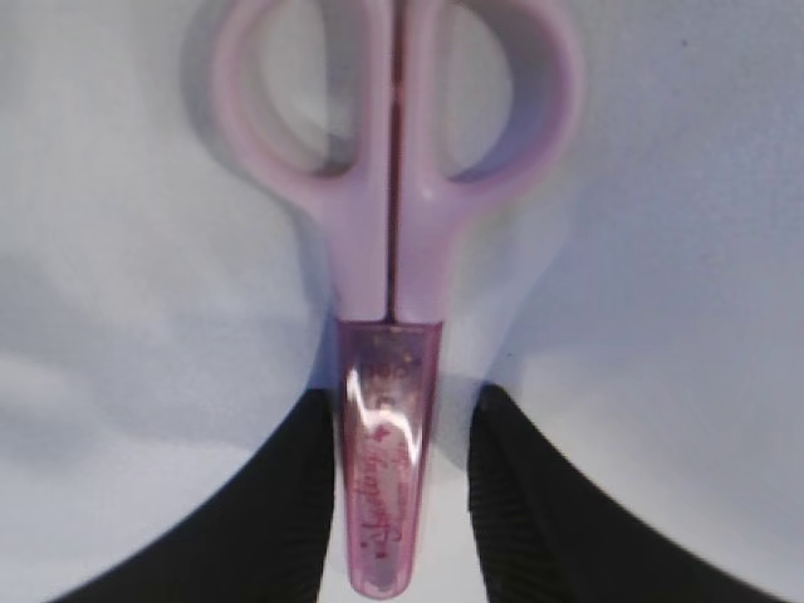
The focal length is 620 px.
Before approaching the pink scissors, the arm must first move 0.1 cm to the left and 4.2 cm up.
